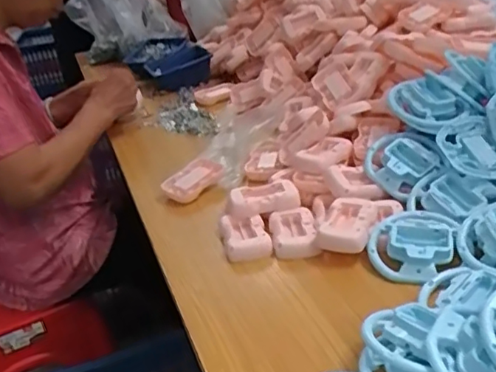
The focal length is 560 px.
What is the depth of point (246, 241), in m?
0.644
